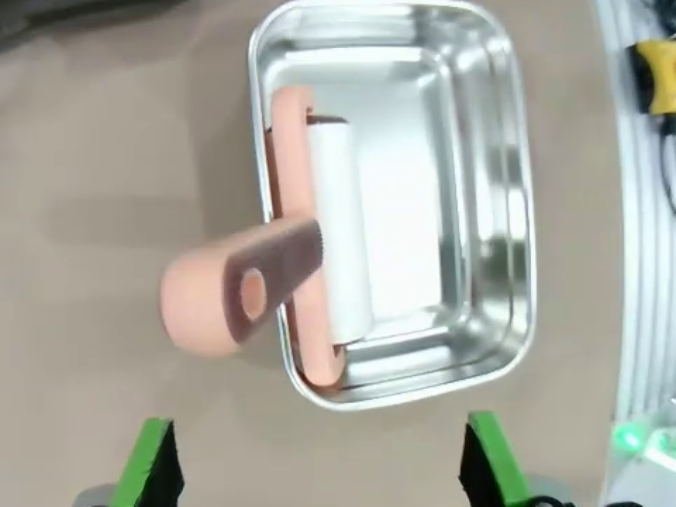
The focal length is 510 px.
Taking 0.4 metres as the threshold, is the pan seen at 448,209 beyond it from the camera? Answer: No
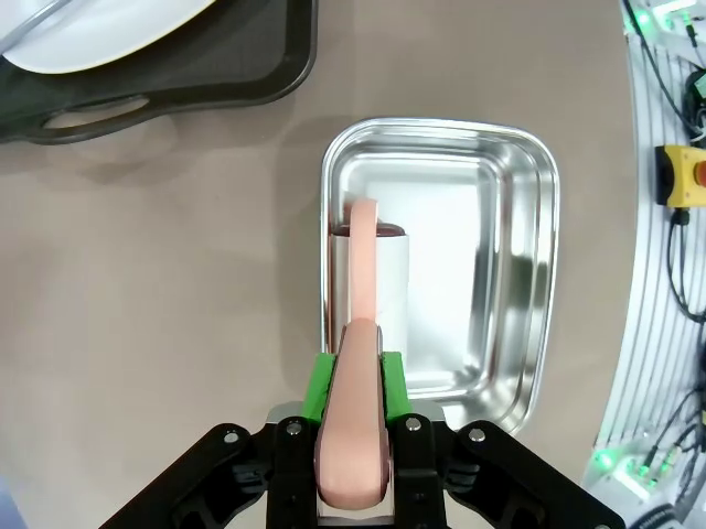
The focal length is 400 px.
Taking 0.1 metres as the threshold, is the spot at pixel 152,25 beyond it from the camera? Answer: Yes
